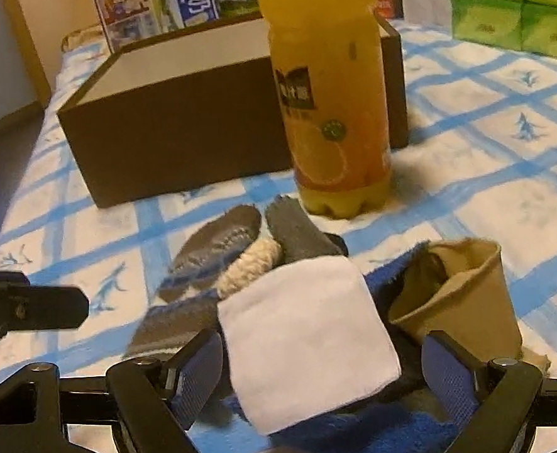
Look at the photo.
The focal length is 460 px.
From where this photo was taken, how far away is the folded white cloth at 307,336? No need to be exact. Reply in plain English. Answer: About 207 millimetres from the camera.
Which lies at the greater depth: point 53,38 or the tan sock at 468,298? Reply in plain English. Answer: Point 53,38 is deeper.
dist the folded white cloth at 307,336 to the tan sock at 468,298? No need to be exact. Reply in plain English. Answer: 79 millimetres
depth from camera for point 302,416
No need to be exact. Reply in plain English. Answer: Depth: 192 millimetres.
